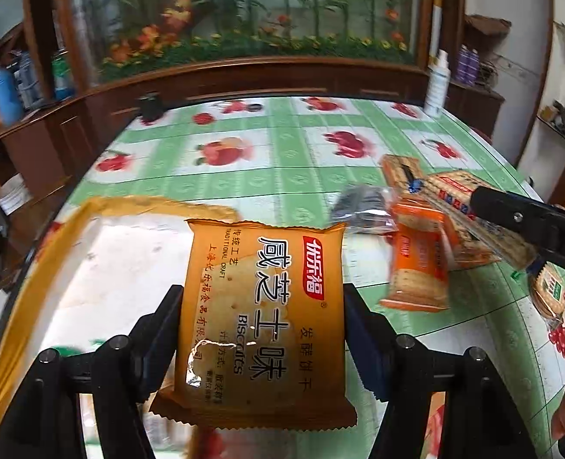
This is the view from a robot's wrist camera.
- Estimate the distance between the camera and pixel (266,234).
- 11.6 centimetres.
- Which is nearer to the camera, would you say: pixel (392,339) or pixel (170,43)?
- Pixel (392,339).
- At what distance from the camera does pixel (297,193) appear?
- 32.3 centimetres.
- What's the camera's distance to pixel (107,322)?
- 19.4 centimetres.
- Tell me: pixel (395,64) or pixel (237,401), which is nearer the camera?
- Pixel (237,401).
- What is the direct line distance between pixel (237,401) and pixel (170,43)?
- 134.1 centimetres.
